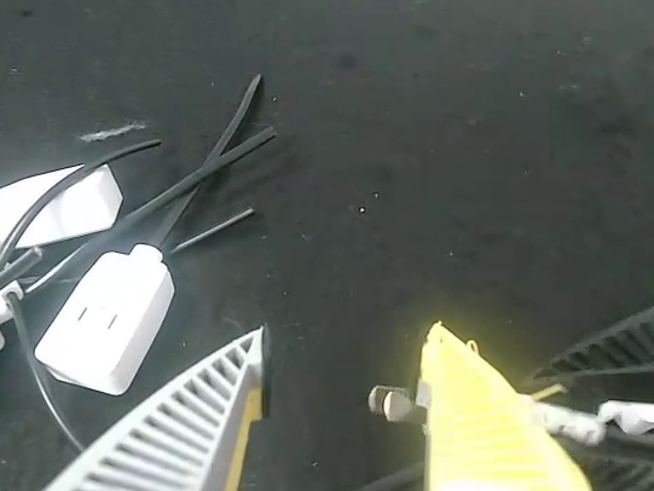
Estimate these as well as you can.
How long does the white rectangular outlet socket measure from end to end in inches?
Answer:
2.2
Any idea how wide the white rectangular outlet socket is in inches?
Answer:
1.3
